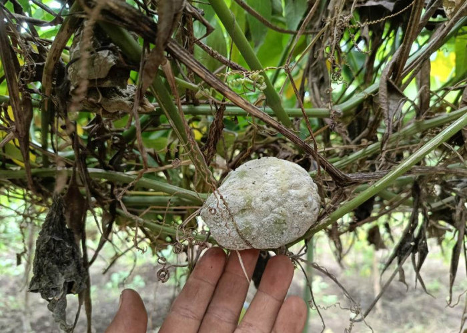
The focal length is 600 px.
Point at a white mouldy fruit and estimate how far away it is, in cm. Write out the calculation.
Location: (262, 205)
Endpoints: (206, 222), (315, 188)
Size in pixels = √((315 - 206)² + (222 - 188)²) = 114 px
True size ≈ 8.0 cm
Depth = focal length · true size / size in pixels = 600 · 8.0 / 114 = 42.1 cm
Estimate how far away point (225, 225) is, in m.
0.416
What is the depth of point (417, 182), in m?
0.507
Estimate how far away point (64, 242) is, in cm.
43.4
